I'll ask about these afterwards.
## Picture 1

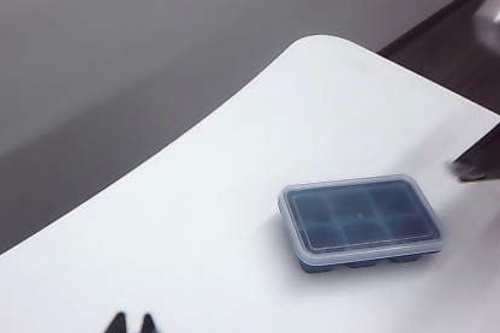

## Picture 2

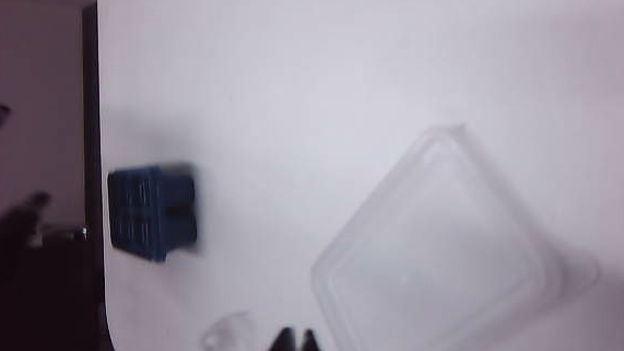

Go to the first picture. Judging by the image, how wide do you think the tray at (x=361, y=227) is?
6.9 cm

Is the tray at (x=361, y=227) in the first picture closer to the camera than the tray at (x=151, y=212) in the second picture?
Nope

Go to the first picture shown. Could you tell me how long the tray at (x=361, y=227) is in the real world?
11.5 cm

